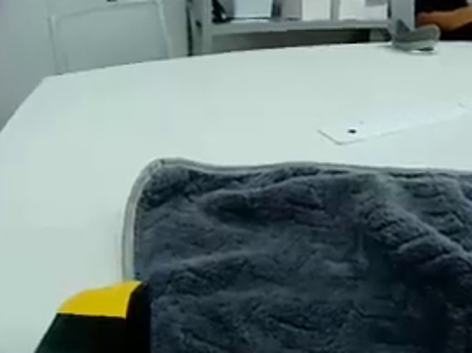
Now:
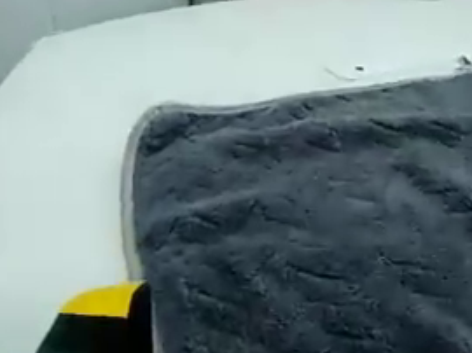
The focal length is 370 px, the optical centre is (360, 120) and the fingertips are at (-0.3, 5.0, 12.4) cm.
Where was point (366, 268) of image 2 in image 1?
[338, 321]
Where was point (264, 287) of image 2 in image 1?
[249, 335]
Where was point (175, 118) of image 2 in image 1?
[176, 174]
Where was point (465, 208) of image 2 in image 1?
[434, 271]
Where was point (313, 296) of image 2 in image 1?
[291, 344]
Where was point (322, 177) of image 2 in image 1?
[305, 240]
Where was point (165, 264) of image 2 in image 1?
[163, 312]
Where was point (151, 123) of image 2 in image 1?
[153, 177]
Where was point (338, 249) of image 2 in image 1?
[315, 304]
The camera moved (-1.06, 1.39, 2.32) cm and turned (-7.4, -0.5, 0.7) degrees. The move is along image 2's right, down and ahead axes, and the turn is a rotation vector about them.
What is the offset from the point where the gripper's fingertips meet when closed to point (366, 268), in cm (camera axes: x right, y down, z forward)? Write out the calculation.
In image 1: (338, 321)
Lens distortion: noticeable, but triangulation still works here
Corrected for the turn = (338, 321) rotated by (7.4, 0.5, -0.7) degrees = (344, 263)
Parallax in x = 344 - 366 = -22 px
Pixels from centre = 344 - 360 = -16 px
Depth = (focal length × move right - pixels from centre × move ahead) / parallax = (370 × (-1.06) - (-16) × 2.32) / (-22) = (-392.2 - (-37.12)) / (-22) = -355.08 / (-22) = 16.1 cm
Right of the camera ≈ 0.3 cm
Down from the camera ≈ 6.8 cm
Offset = (right, down, depth) - fingertips = (0.3, 6.8, 16.1) - (-0.3, 5.0, 12.4) = (0.6, 1.8, 3.7) cm
Between the fingers? no
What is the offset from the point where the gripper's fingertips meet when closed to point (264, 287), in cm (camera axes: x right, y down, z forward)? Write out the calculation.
In image 1: (249, 335)
Lens distortion: too large to triangulate
Estimated depth ≈ 14.4 cm
Right of the camera ≈ -4.1 cm
Down from the camera ≈ 7.2 cm
Offset = (right, down, depth) - fingertips = (-4.1, 7.2, 14.4) - (-0.3, 5.0, 12.4) = (-3.8, 2.2, 2.0) cm
Between the fingers? no
